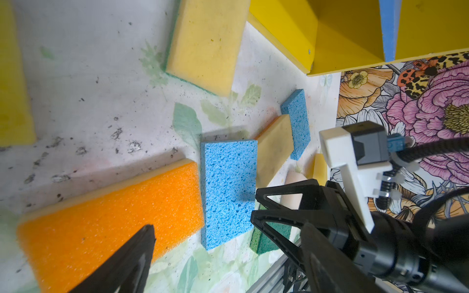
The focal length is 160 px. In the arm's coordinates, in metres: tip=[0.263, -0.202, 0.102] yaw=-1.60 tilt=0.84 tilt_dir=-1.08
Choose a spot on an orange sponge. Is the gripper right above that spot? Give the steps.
Orange sponge: at (70, 235)
Where the gripper would land: (169, 197)
Gap right in the image ≈ -0.063 m
Gap up in the image ≈ -0.005 m
Image right, in the arm's axes = (cos(yaw), sin(yaw)) = (cos(-1.60), sin(-1.60)) = (-0.029, -1.000)
Image up, in the arm's axes = (-sin(yaw), cos(yaw)) = (1.000, -0.029)
Move = gap right * image right + gap up * image up = -0.063 * (-0.029, -1.000) + (-0.005) * (1.000, -0.029) = (-0.003, 0.063) m
New position = tip + move = (0.263, -0.202) + (-0.003, 0.063) = (0.260, -0.139) m
Distance to move = sqrt((-0.003)^2 + 0.063^2) = 0.063 m
Lined up (within 0.02 m)? 0.063 >= 0.02, so no
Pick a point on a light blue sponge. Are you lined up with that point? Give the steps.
Light blue sponge: at (228, 159)
Where the gripper would land: (169, 197)
Gap right in the image ≈ 0.073 m
Gap up in the image ≈ 0.022 m
Image right, in the arm's axes = (cos(yaw), sin(yaw)) = (cos(-1.60), sin(-1.60)) = (-0.029, -1.000)
Image up, in the arm's axes = (-sin(yaw), cos(yaw)) = (1.000, -0.029)
Move = gap right * image right + gap up * image up = 0.073 * (-0.029, -1.000) + 0.022 * (1.000, -0.029) = (0.020, -0.074) m
New position = tip + move = (0.263, -0.202) + (0.020, -0.074) = (0.283, -0.276) m
Distance to move = sqrt(0.020^2 + (-0.074)^2) = 0.077 m
Lined up (within 0.02 m)? 0.077 >= 0.02, so no
